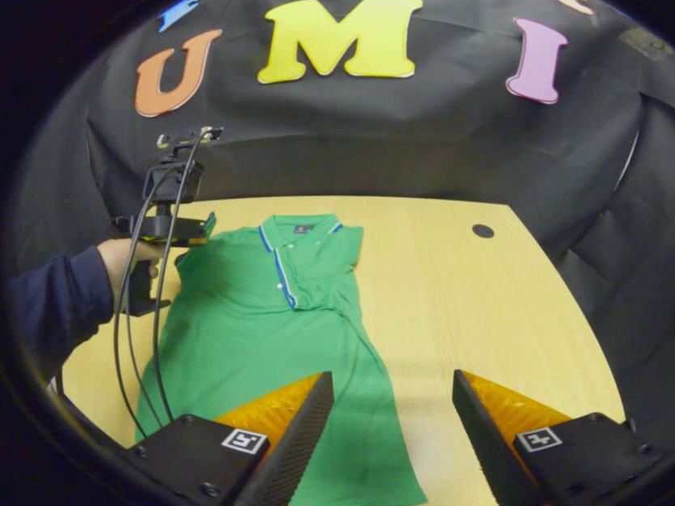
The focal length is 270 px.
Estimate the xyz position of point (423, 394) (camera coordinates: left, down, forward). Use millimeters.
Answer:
(-95, 195, 259)

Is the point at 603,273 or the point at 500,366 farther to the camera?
the point at 603,273

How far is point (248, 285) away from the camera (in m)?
0.429

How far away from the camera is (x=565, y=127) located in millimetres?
392

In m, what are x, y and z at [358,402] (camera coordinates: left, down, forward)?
(-0.015, 0.199, 0.260)

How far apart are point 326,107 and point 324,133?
0.073 metres

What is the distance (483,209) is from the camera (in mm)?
604

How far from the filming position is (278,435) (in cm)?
7.7

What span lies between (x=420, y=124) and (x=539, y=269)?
44.5 cm

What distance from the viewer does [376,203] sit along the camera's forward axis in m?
0.636

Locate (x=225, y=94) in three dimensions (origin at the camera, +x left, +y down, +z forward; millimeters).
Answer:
(309, -443, 489)

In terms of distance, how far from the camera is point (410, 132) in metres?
0.520

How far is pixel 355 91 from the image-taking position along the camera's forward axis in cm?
46.8

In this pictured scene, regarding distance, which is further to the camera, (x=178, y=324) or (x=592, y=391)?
(x=178, y=324)

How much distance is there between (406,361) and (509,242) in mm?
394

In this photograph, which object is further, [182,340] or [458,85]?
[458,85]

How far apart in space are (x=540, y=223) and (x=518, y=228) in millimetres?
196

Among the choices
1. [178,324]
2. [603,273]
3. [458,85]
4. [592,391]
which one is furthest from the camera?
[603,273]

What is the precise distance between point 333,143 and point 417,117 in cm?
20.6

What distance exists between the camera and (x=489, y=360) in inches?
11.06

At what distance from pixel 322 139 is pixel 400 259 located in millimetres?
366

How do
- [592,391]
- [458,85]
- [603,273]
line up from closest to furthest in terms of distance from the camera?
[592,391]
[458,85]
[603,273]

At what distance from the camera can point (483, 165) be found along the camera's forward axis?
0.548m
